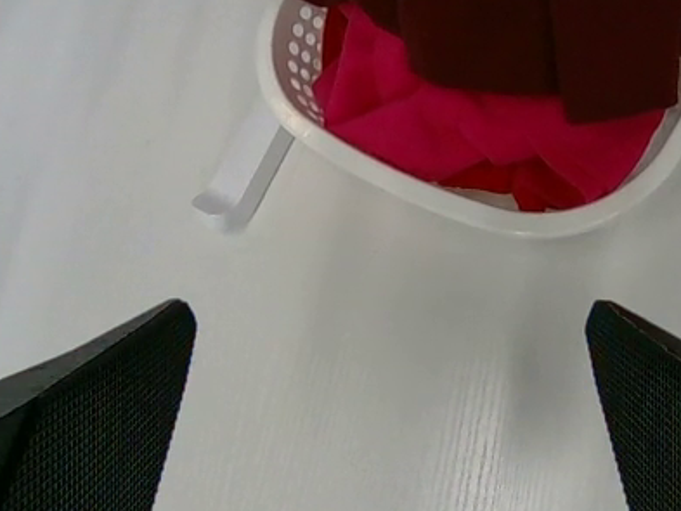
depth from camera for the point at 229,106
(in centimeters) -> 48.5 centimeters.
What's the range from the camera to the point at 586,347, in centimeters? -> 36.1 centimeters.
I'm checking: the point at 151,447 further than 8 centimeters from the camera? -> Yes.
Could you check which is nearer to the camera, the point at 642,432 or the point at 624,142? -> The point at 642,432.
